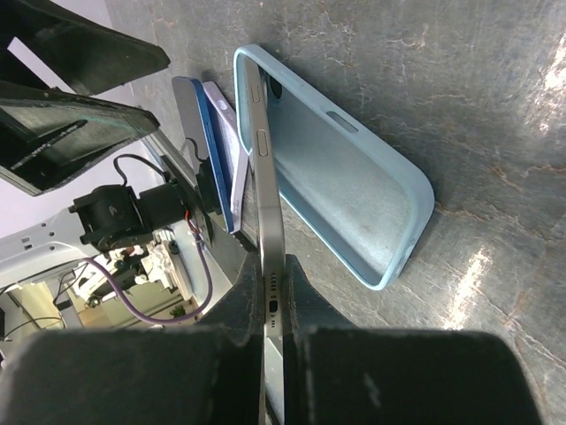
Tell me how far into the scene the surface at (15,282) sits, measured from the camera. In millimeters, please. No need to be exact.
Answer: 450 mm
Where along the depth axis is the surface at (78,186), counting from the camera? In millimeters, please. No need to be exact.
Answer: 747 mm
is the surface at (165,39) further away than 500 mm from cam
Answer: no
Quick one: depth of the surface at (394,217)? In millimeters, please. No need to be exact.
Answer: 158 mm
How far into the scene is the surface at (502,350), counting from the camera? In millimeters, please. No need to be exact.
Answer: 34 mm
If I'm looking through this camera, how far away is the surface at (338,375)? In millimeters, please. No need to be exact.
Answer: 32 mm
